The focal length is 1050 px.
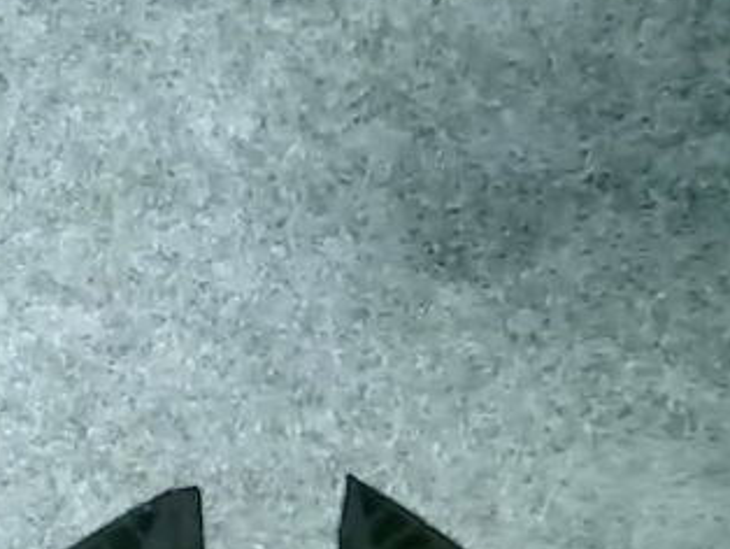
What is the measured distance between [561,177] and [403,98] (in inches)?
1.18

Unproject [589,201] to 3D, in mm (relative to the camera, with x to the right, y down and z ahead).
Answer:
(38, -12, 183)

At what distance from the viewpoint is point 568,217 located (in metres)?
0.184

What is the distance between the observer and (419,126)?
178 mm

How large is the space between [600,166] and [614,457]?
0.053 meters

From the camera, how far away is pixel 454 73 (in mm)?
176

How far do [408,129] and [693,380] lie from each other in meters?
0.068

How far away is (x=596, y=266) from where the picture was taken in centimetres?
18.6

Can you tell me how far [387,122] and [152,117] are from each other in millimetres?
39

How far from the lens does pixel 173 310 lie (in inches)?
7.22

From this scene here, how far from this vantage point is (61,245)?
7.05 inches

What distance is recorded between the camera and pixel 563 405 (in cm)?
19.2

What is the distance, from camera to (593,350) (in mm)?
190

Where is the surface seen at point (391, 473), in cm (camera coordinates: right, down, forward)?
(0.5, 3.7, 19.3)

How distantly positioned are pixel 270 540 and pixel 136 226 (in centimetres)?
6.5

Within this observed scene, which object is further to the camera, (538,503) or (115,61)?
(538,503)

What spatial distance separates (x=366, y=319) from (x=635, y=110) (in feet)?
0.185

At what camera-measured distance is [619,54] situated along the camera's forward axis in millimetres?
177

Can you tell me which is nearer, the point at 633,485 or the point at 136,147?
the point at 136,147

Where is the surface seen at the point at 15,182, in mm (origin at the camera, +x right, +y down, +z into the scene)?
(-60, -16, 176)
